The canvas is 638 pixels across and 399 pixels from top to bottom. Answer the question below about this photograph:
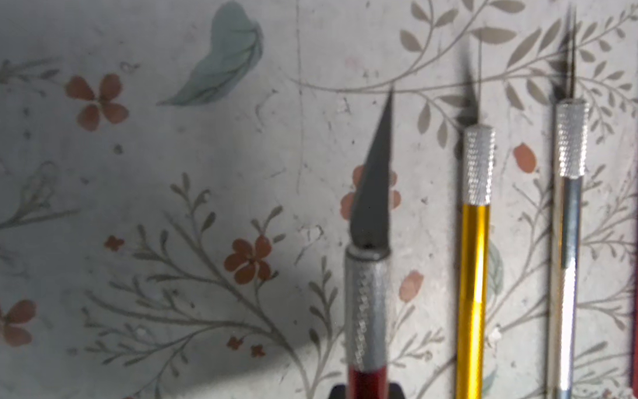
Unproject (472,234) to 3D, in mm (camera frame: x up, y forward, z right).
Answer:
(-9, 106, 43)

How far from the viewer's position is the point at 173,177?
0.099m

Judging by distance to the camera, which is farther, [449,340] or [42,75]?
[449,340]

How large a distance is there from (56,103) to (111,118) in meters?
0.011

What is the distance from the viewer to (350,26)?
3.76 inches

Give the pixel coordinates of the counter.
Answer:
(47,12)

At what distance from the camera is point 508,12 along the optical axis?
9.9 cm

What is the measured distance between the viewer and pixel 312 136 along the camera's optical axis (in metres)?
0.101

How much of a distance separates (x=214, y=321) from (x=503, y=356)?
90mm

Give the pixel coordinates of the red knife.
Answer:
(365, 309)

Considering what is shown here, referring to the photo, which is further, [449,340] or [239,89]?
[449,340]

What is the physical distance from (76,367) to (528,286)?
0.419 ft

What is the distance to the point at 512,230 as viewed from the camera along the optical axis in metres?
0.114

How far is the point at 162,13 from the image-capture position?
9.1 centimetres

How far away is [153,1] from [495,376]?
0.139 m

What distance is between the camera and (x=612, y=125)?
11.0 centimetres

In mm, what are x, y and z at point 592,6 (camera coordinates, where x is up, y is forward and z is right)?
(51, 101, 78)

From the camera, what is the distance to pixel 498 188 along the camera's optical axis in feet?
0.362
